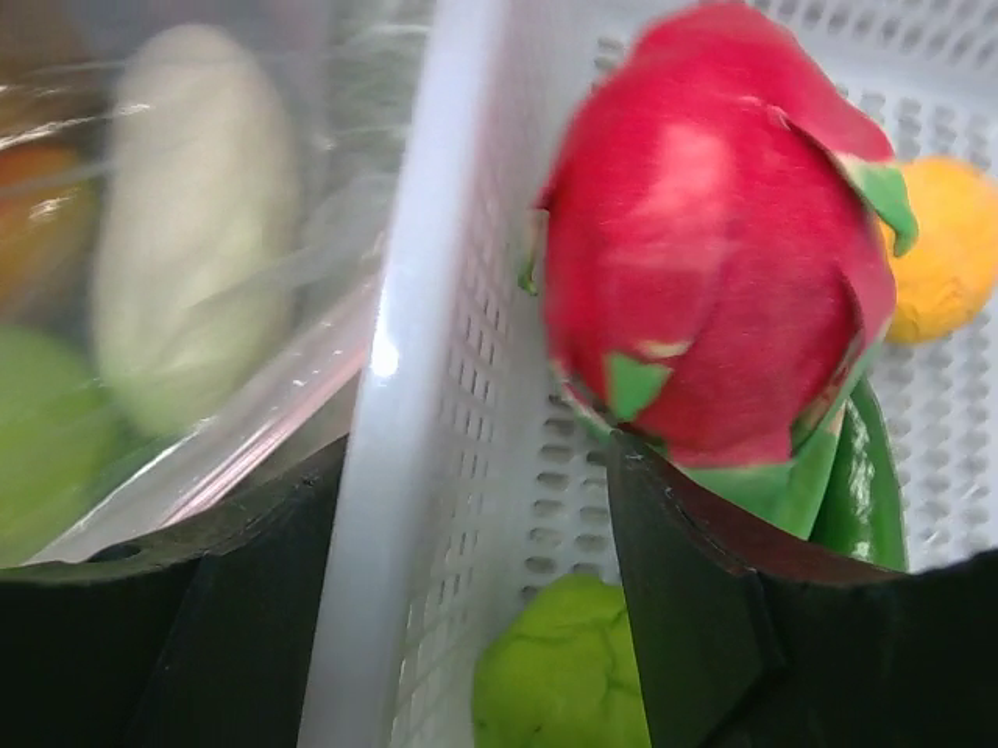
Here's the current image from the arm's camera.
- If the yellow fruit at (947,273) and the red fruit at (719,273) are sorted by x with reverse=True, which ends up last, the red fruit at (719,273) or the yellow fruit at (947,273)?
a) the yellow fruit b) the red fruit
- b)
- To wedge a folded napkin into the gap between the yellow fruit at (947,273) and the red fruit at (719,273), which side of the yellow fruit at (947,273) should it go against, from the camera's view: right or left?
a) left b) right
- a)
